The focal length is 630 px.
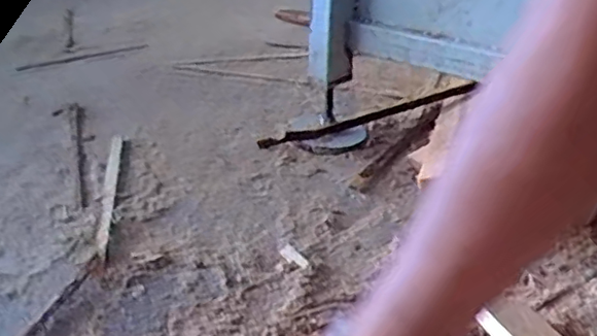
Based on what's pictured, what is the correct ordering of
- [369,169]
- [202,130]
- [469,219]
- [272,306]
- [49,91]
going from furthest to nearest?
[49,91], [202,130], [369,169], [272,306], [469,219]

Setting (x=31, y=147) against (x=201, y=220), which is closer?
(x=201, y=220)

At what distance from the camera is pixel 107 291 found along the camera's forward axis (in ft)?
2.087

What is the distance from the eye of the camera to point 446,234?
0.930 ft

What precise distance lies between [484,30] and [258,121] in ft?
1.352

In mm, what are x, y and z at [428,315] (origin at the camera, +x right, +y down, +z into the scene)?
(58, 66, 282)

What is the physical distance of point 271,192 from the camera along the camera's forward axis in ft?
2.696

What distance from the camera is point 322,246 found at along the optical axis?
28.12 inches

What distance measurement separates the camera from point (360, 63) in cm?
115.8

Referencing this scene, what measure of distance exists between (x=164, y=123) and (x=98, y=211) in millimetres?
281

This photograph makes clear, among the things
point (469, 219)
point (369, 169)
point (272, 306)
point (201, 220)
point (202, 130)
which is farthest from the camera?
point (202, 130)

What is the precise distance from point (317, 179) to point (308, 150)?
67mm

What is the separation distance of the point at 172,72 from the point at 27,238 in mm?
605

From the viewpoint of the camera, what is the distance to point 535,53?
25.8cm

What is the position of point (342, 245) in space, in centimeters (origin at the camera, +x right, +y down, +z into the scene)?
(4.9, 8.8, 71.6)

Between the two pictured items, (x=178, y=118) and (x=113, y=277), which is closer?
(x=113, y=277)

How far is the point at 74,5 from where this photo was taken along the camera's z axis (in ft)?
5.466

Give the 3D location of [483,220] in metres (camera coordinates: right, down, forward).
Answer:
(0.081, 0.023, 0.278)

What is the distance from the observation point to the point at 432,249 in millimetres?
285

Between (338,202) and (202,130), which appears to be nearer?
(338,202)

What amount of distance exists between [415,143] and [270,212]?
29.5 cm

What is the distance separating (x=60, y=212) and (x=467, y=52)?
53.3cm

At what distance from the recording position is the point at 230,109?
107.9cm
